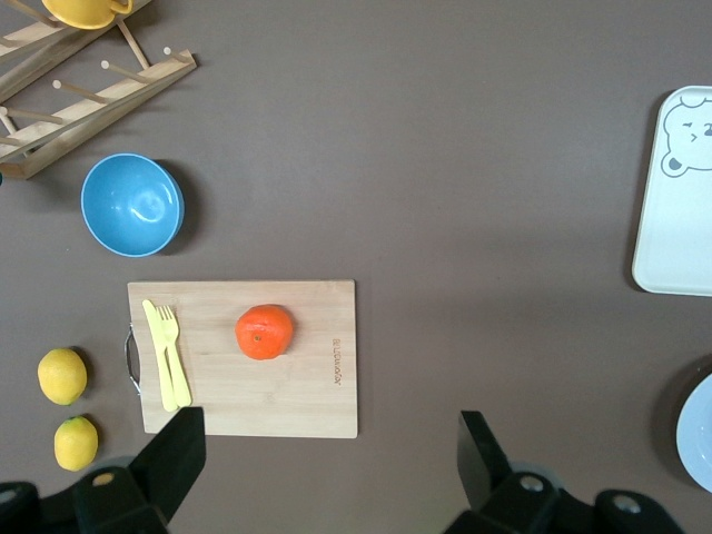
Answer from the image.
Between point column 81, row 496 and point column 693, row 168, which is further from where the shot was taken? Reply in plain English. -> Point column 693, row 168 is further.
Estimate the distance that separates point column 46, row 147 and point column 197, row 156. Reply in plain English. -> approx 200 mm
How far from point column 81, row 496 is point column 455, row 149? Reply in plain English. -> Just about 556 mm.
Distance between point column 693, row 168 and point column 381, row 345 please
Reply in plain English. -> My estimate is 477 mm.
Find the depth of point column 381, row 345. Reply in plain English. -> Depth: 626 mm.
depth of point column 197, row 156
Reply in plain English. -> About 598 mm from the camera.
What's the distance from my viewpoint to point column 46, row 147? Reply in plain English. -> About 578 mm.
